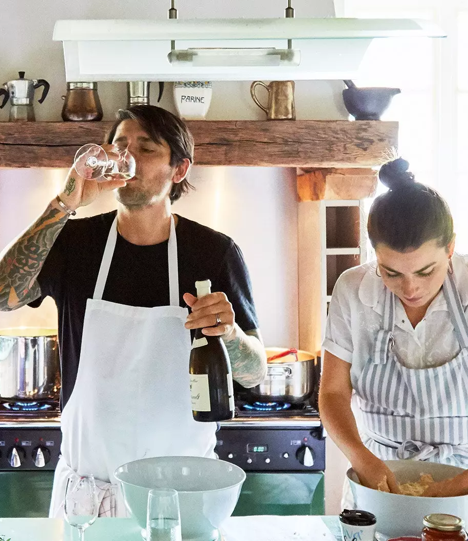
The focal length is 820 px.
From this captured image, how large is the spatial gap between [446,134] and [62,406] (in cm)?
290

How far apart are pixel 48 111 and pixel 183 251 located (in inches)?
63.2

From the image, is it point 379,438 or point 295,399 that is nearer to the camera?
point 379,438

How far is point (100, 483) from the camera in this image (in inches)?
88.4

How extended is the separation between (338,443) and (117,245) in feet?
2.84

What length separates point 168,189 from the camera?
2.40m

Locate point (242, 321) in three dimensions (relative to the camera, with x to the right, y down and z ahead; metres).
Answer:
(0.02, 0.15, 2.34)

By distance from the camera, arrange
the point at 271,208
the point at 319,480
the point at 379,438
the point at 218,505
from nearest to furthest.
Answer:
the point at 218,505 < the point at 379,438 < the point at 319,480 < the point at 271,208

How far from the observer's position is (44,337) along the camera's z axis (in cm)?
345

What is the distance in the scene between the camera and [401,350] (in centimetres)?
221

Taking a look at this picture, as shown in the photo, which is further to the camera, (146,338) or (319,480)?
(319,480)

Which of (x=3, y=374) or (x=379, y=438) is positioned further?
(x=3, y=374)

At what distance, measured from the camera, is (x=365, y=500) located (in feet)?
5.57

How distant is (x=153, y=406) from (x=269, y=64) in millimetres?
1058

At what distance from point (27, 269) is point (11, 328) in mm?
1737

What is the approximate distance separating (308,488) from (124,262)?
147 cm

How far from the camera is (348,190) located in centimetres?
385

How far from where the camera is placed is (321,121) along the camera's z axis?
360 cm

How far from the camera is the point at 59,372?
3.48 m

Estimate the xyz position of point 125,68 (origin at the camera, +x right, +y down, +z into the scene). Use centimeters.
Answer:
(-24, -45, 181)

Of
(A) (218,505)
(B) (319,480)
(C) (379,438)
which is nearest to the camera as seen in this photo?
(A) (218,505)

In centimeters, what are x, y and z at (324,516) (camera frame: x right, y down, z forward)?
(22, 59, 198)

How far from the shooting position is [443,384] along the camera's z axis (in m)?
2.18
